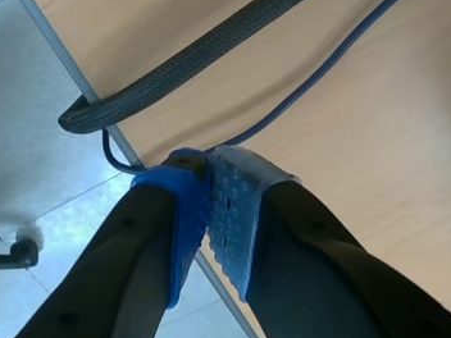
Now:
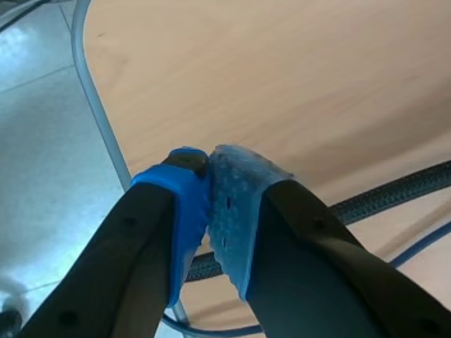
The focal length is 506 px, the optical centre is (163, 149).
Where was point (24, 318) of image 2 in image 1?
[39, 244]
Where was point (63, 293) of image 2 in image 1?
on the gripper
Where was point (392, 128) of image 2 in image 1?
out of view
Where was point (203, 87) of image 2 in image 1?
out of view
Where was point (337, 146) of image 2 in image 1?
out of view
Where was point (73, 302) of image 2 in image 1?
on the gripper
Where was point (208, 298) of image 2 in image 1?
[155, 136]
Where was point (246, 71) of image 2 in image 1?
out of view
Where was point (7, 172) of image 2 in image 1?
out of view
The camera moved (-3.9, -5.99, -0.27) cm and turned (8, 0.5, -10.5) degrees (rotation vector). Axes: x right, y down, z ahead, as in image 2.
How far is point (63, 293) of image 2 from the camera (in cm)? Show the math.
Same point in image 1: it moves with the camera, so can't triangulate
Estimated depth: about 7.3 cm
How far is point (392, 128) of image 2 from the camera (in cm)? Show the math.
Same point in image 1: out of view, so can't triangulate
Estimated depth: about 28.2 cm
